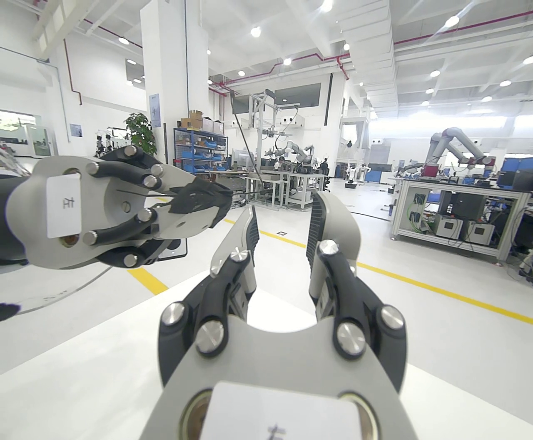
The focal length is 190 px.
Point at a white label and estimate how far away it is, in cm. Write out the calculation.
Position in the image: (63, 190)
Endpoints: (63, 175), (64, 235)
Span in pixels = √((64 - 63)² + (235 - 175)²) = 60 px
Physical span ≈ 3.9 cm
Distance = focal length × physical span / span in pixels = 190 × 3.9 / 60 = 12.3 cm
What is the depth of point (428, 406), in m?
0.306
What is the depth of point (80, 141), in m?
5.426
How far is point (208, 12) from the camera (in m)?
4.686
